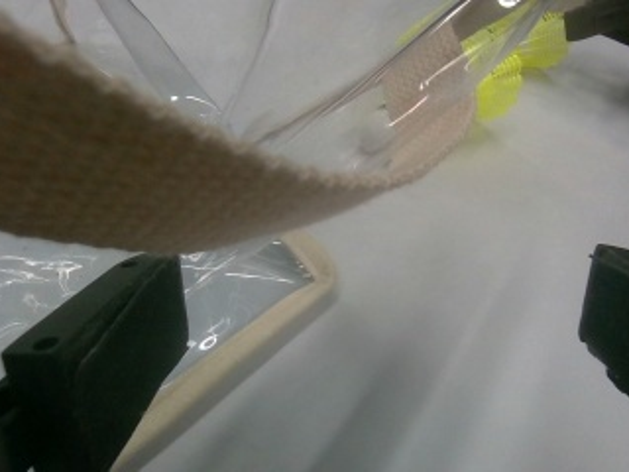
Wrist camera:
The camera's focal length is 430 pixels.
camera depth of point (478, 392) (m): 0.158
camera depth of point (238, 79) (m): 0.289
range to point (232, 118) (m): 0.257
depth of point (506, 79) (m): 0.269
